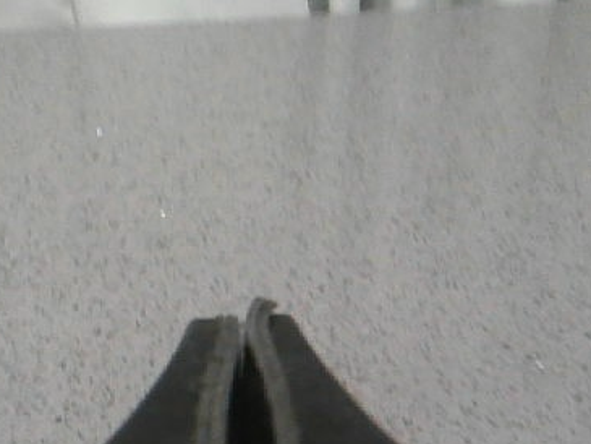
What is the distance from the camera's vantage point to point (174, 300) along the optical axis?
37.5cm

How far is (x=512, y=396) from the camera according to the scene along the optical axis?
1.091ft

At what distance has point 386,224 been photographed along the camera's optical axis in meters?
0.43

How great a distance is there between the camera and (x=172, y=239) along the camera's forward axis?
16.35 inches

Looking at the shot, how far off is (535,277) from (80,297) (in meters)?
0.22

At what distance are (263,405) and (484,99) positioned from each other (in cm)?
48.1

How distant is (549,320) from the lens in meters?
0.37

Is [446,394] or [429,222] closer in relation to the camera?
[446,394]

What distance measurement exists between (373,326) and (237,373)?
26.0 cm

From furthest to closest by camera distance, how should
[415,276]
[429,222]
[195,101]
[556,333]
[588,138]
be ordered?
[195,101], [588,138], [429,222], [415,276], [556,333]

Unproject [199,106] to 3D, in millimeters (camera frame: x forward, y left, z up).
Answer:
(539, 66, 80)

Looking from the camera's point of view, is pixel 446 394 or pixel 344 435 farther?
pixel 446 394

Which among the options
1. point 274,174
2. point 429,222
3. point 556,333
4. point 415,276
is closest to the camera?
point 556,333

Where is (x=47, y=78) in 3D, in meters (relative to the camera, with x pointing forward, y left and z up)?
(0.573, 0.183, 0.106)

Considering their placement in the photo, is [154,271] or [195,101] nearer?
[154,271]

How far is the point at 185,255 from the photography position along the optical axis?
404mm

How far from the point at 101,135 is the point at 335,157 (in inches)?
6.01

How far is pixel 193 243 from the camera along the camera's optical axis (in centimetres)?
41.2

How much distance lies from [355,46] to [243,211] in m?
0.24

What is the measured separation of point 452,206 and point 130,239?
0.18 metres

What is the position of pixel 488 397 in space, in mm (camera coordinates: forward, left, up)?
(331, -77, -70)

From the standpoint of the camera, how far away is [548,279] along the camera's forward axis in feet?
1.29

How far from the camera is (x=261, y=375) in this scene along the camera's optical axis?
0.10 meters
